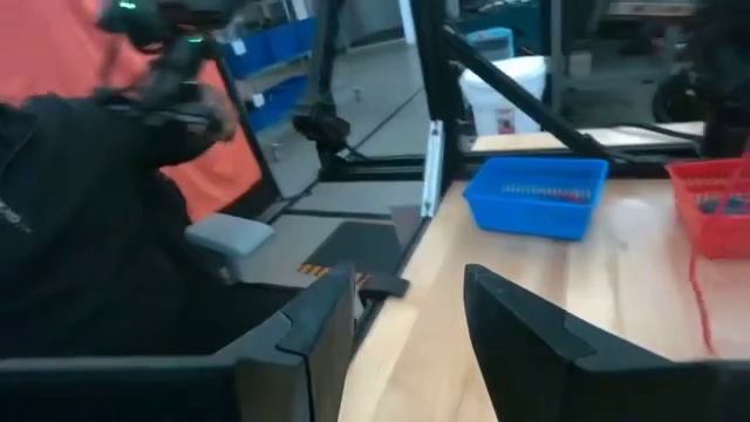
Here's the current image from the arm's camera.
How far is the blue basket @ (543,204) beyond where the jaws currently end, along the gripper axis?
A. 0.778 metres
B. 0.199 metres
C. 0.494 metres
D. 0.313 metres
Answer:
D
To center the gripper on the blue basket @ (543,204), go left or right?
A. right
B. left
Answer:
A
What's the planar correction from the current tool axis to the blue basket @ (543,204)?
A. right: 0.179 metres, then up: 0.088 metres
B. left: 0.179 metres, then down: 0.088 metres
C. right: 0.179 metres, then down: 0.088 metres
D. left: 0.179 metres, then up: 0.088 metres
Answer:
C
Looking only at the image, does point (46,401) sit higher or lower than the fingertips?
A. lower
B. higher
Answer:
A
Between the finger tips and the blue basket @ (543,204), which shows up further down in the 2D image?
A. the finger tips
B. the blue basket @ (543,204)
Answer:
A
